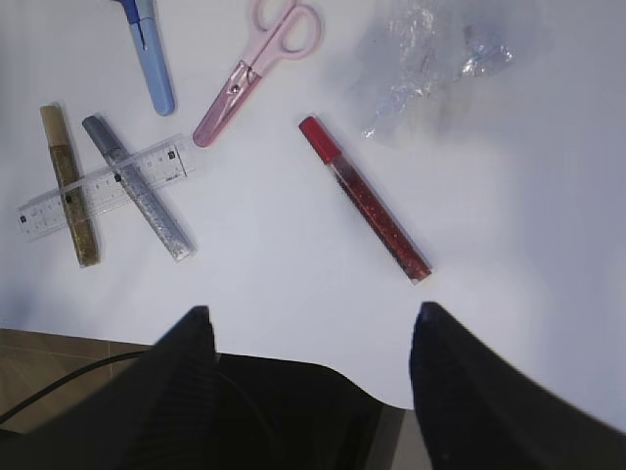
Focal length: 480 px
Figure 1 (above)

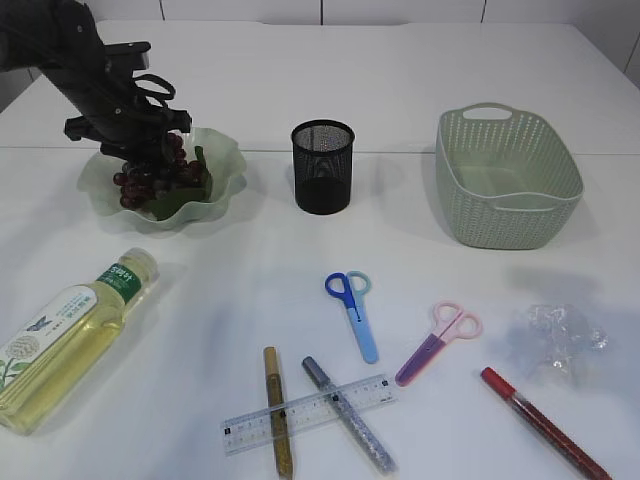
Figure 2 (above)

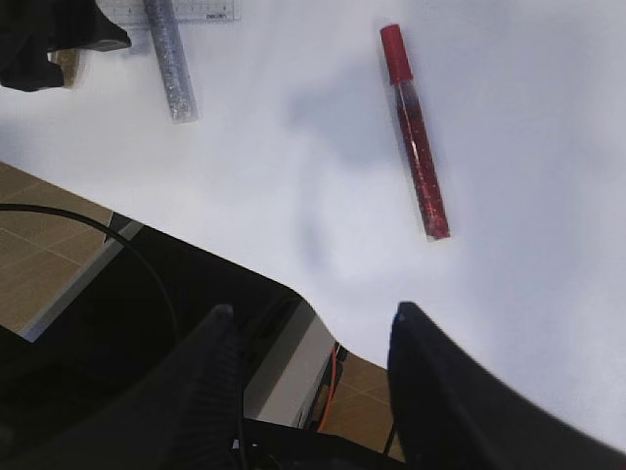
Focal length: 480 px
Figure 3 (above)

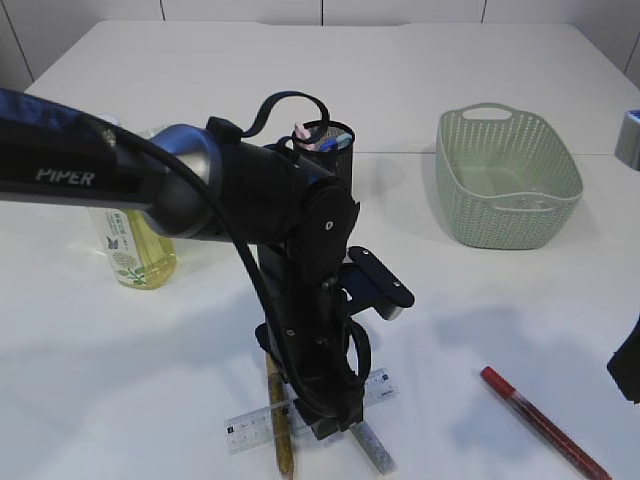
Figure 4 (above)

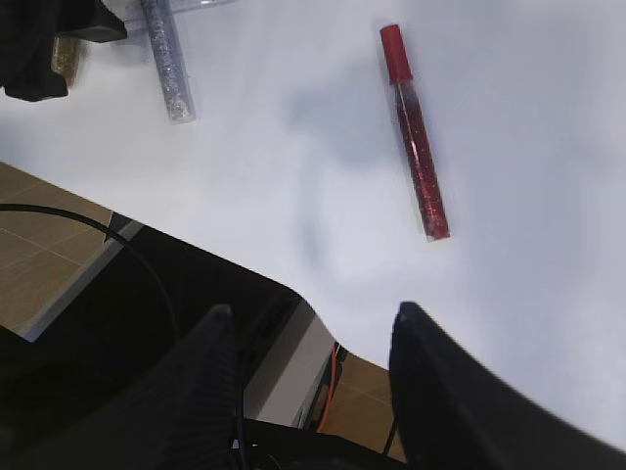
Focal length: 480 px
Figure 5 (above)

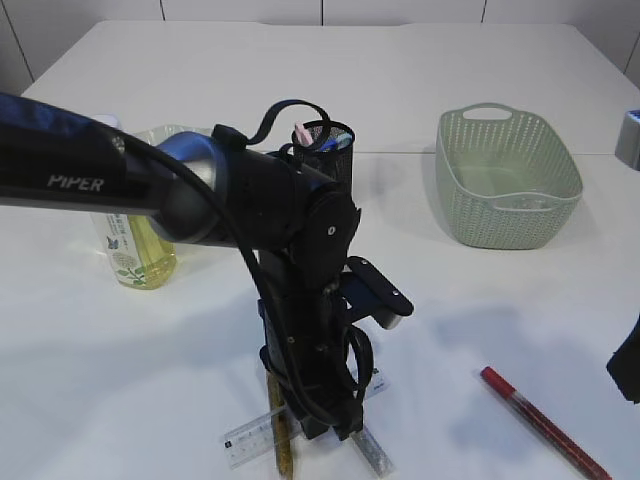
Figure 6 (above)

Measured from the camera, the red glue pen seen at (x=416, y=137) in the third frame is 0.286m away.
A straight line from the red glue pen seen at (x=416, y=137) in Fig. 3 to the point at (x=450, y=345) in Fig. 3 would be 0.207m long.
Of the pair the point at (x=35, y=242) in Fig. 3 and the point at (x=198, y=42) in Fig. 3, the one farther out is the point at (x=35, y=242) in Fig. 3.
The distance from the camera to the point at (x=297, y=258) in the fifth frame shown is 0.316m.
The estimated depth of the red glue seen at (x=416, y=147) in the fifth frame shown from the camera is 0.286m.
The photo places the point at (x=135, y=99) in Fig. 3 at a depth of 0.319m.
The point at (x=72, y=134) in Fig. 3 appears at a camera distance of 0.329m.
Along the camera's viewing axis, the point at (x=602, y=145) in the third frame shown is 0.282m out.
